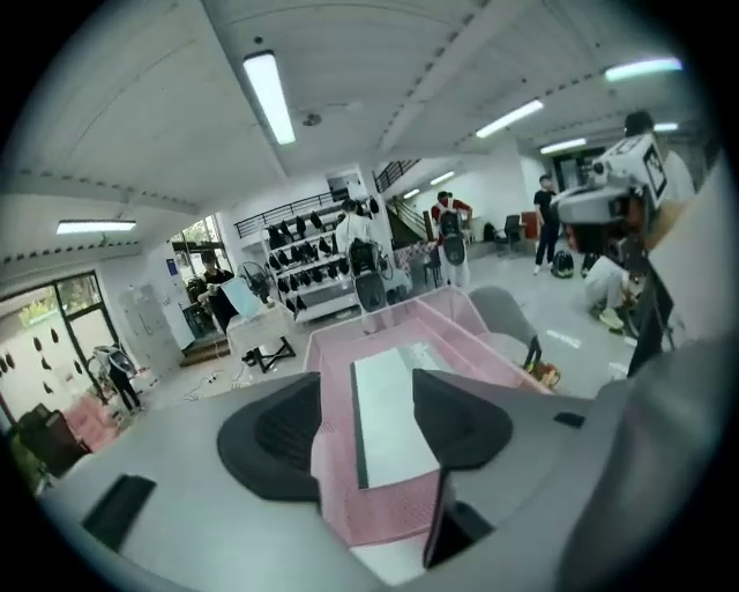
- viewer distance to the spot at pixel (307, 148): 7 ft.
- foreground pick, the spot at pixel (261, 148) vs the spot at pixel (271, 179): The spot at pixel (261, 148).
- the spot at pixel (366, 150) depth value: 9 ft.
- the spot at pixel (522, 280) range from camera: 8 ft.
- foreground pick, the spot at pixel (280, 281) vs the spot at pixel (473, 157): The spot at pixel (280, 281).
